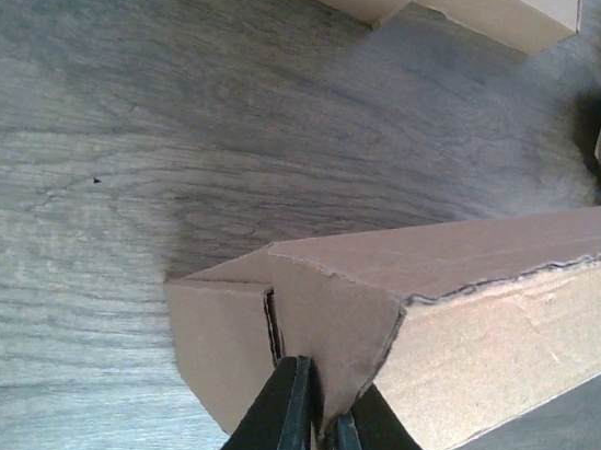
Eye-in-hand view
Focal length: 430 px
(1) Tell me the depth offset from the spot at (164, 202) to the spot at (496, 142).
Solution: 13.3 cm.
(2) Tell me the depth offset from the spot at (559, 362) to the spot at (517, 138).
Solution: 26.5 cm.
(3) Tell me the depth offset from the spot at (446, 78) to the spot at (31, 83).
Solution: -13.7 cm.
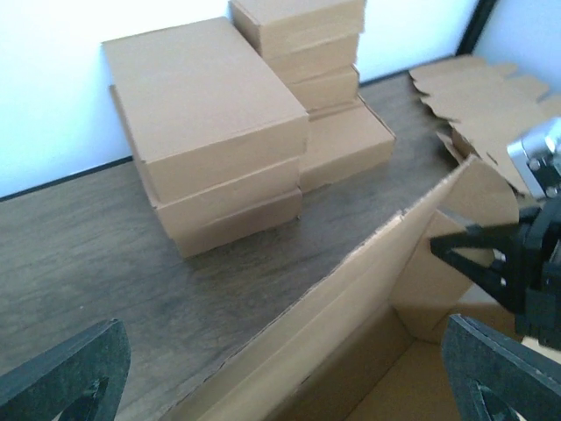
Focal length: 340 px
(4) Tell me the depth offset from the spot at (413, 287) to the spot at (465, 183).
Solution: -9.7 cm.
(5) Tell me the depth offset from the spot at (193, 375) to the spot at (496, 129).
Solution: 23.5 cm.
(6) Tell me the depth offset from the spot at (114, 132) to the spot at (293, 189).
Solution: -10.0 cm.
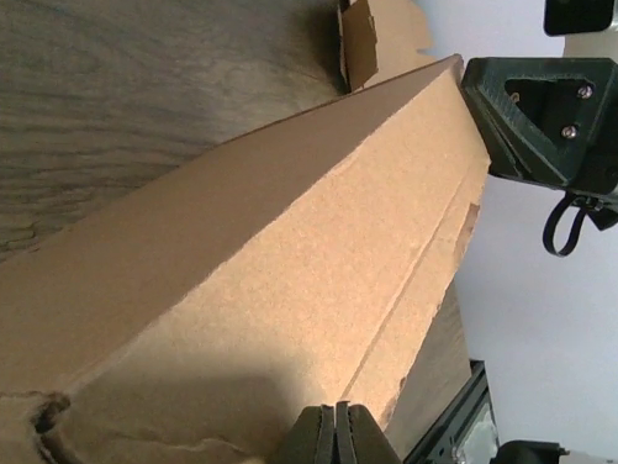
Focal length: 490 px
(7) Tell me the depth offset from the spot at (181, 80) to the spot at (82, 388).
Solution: -28.0 cm.
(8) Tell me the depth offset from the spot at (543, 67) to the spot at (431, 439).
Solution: 32.3 cm.
